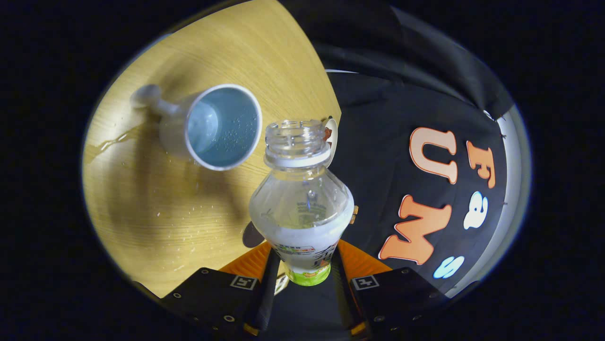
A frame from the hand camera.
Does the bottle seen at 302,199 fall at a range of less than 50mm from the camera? no
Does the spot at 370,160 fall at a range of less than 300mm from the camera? no
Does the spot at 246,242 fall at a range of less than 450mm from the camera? yes
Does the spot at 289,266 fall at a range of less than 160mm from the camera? yes
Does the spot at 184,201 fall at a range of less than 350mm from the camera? yes
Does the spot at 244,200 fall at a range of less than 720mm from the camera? yes
